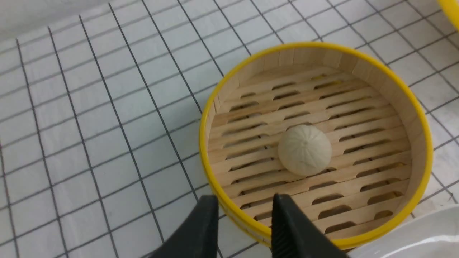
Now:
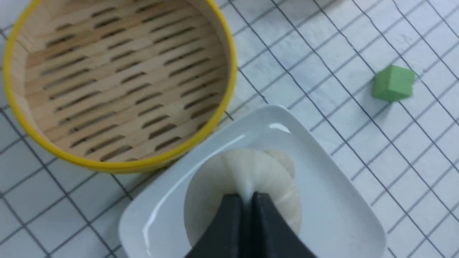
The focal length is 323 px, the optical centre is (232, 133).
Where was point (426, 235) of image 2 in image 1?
out of view
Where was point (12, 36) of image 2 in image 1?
[211, 97]
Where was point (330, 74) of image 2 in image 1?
out of view
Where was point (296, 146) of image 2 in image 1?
out of view
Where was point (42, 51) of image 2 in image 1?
[227, 114]
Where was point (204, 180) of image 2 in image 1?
out of view
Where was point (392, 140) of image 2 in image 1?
out of view
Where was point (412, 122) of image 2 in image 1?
out of view
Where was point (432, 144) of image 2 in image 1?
out of view
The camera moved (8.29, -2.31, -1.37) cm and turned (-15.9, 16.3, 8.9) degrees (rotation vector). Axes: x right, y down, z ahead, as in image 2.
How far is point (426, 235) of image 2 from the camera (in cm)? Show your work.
Same point in image 1: out of view, so can't triangulate
Depth by eye ≈ 40.5 cm
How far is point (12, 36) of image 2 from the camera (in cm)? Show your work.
Same point in image 1: (211, 97)
Lens distortion: small
Corrected for the turn = (211, 97) rotated by (15.9, -16.3, -8.9) degrees = (95, 7)
Disparity in x = 95 - 12 = 83 px
Pixels from centre = 95 - 232 = -137 px
Depth = (focal length · move right - pixels from centre · move ahead) / disparity = (323 · 8.29 - (-137) · (-1.37)) / 83 = (2677.67 - 187.69) / 83 = 2489.98 / 83 = 30.0 cm
